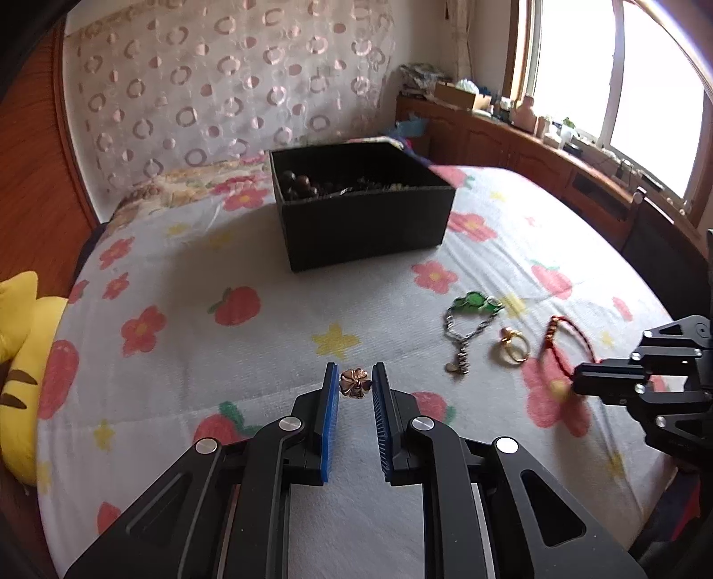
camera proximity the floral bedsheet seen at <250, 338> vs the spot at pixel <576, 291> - the floral bedsheet seen at <250, 338>
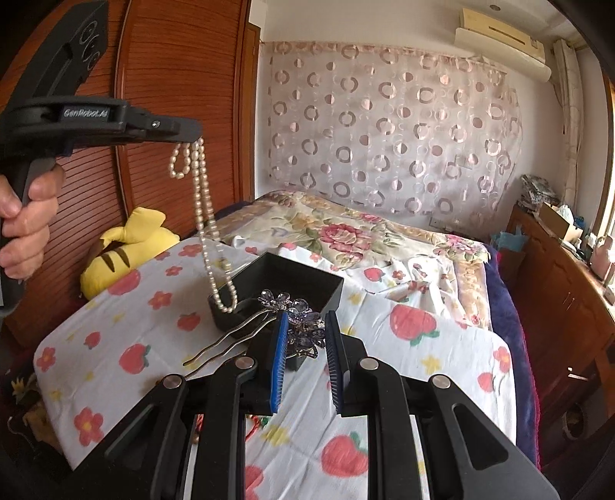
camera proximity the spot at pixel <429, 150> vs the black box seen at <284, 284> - the black box seen at <284, 284>
